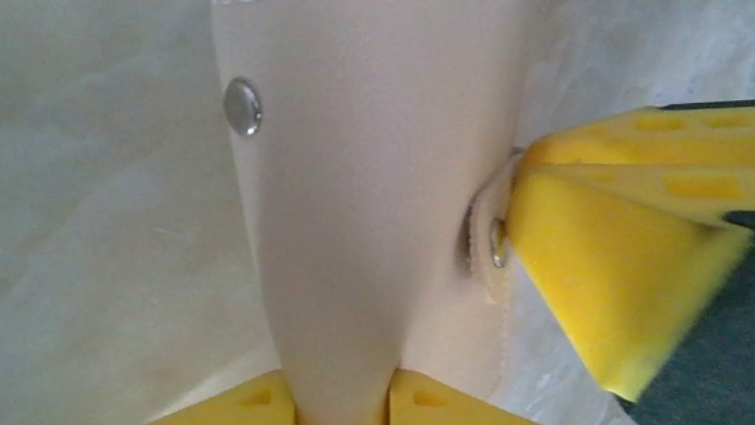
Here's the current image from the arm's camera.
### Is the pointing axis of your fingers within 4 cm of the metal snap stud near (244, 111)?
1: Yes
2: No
2

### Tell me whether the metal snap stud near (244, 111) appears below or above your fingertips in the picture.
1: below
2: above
2

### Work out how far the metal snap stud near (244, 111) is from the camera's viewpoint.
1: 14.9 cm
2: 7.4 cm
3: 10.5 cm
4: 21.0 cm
2

